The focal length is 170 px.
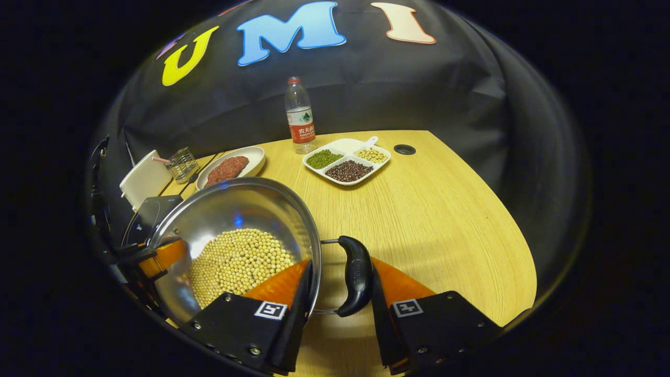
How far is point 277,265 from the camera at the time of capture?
176 mm

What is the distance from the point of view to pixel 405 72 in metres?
0.330

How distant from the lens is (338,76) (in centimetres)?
36.3

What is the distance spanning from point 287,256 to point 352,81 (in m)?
0.492

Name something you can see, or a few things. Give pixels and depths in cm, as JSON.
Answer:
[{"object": "pale wooden table", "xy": [450, 209], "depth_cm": 21.6}]

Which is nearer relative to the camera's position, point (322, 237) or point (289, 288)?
point (289, 288)

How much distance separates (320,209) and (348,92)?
384mm

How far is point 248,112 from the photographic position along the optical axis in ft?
1.398

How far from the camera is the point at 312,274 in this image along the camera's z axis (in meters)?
0.113

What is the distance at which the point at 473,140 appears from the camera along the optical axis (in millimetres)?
416

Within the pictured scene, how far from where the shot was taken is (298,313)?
6.6cm

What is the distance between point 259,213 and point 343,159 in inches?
7.94

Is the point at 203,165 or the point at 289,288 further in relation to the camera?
the point at 203,165

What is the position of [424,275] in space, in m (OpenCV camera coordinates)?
(0.100, 0.106, 0.149)

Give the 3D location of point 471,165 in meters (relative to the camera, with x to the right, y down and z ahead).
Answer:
(0.520, -0.119, 0.477)

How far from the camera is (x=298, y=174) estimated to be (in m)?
0.342

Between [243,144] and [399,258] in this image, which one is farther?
[243,144]

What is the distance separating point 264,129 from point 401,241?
0.520m
